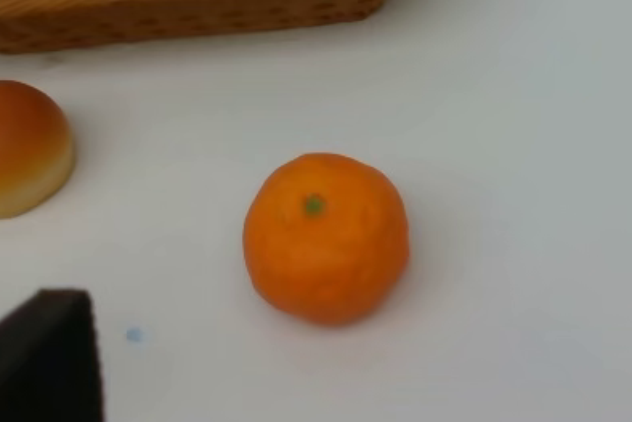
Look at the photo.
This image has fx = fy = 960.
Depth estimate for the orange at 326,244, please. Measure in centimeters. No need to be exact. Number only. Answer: 39
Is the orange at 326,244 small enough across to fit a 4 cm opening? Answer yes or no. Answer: no
